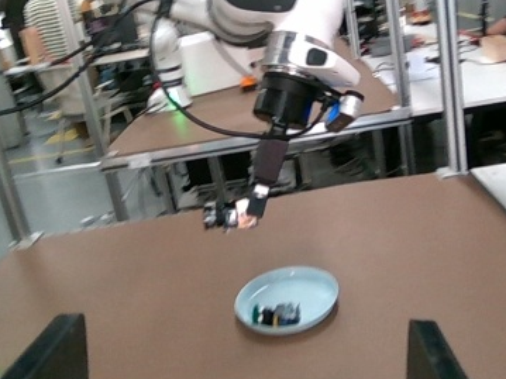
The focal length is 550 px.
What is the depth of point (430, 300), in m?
0.92
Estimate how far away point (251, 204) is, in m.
0.70
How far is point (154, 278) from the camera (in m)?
1.14
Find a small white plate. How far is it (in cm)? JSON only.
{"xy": [305, 285], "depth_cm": 101.3}
